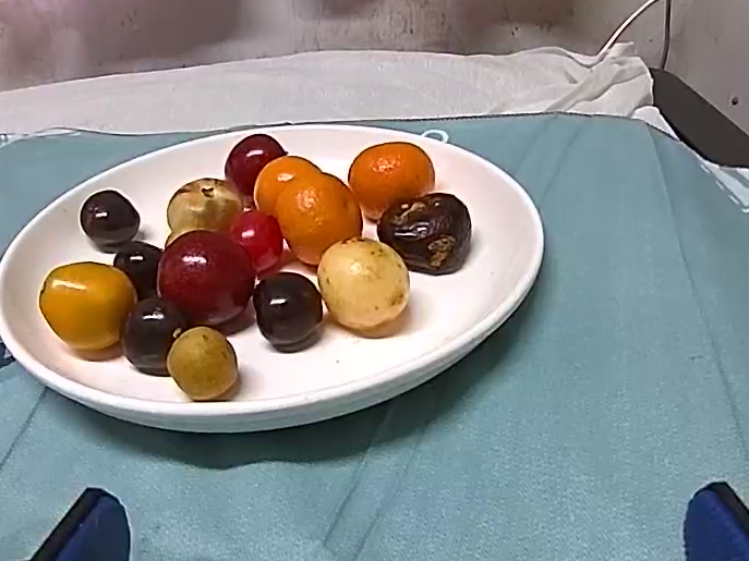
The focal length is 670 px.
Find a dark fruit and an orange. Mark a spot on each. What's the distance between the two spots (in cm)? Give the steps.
Dark fruit: pixel (289, 305), depth ≈ 26.2 cm
Orange: pixel (319, 212), depth ≈ 30.2 cm
Offset in the image plane ≈ 4.3 cm
Depth offset = 30.2 − 26.2 = 4.0 cm
Total distance = √(offset in the image plane² + depth offset²) = √(4.3² + 4.0²) = 5.9 cm
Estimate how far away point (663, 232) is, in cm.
30.9
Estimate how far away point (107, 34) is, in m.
1.046
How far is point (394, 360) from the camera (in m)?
0.263
